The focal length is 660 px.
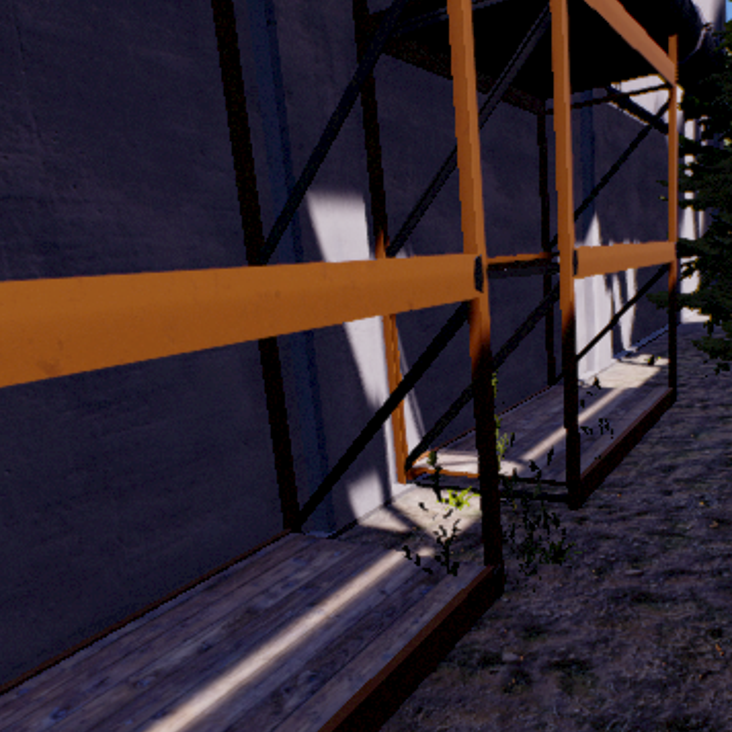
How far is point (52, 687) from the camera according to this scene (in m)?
3.44

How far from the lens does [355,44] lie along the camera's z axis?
624 cm

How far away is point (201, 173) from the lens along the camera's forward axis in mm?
4770

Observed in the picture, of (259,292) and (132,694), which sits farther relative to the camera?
(132,694)

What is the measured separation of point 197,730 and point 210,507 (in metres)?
1.96

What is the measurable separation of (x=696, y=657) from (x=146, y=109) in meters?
4.64

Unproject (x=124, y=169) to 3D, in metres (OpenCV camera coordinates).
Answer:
(-1.48, -1.20, 4.27)

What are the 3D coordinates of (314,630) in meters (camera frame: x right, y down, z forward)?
(-0.29, 1.54, 3.71)

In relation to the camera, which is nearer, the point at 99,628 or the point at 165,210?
the point at 99,628

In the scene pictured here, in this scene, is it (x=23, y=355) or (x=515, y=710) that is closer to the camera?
(x=23, y=355)

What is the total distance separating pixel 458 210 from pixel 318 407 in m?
3.57

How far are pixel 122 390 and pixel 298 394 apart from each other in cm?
163

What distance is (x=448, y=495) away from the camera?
6.38 m

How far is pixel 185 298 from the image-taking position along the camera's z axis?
2.21m

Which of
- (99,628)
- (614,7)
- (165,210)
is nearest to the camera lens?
(99,628)

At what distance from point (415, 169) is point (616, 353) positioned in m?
8.44

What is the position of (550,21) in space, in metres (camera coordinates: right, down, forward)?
(1.44, -2.63, 5.23)

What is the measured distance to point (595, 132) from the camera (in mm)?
11566

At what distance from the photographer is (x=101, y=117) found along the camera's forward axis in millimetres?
4159

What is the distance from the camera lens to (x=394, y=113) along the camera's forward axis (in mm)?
6767

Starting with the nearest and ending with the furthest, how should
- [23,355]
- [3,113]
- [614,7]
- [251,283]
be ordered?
1. [23,355]
2. [251,283]
3. [3,113]
4. [614,7]

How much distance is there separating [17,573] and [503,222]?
7.19m

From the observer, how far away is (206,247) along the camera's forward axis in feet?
15.7
